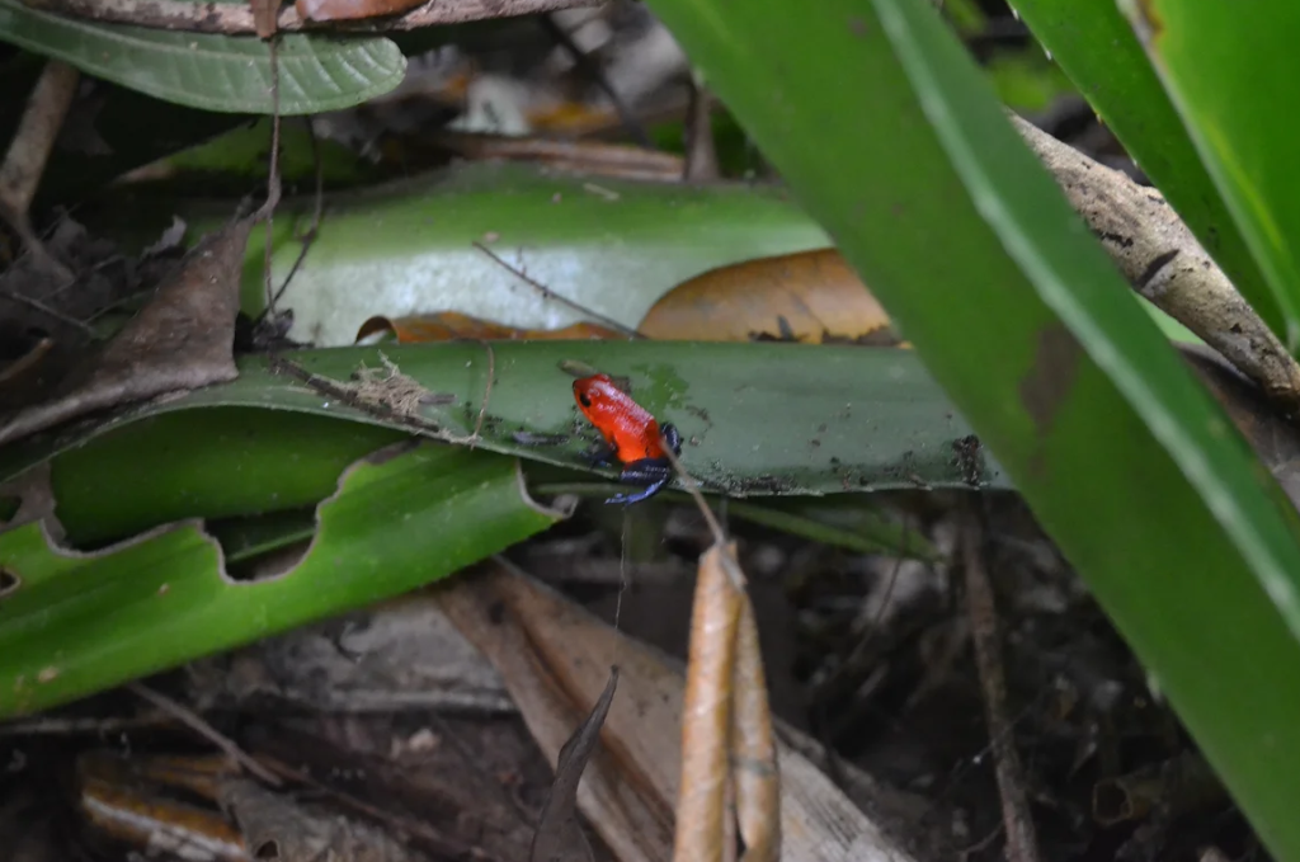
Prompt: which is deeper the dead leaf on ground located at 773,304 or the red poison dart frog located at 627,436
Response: the dead leaf on ground

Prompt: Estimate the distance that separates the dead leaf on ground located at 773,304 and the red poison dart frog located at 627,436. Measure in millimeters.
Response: 63mm

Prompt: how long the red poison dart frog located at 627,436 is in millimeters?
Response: 23mm

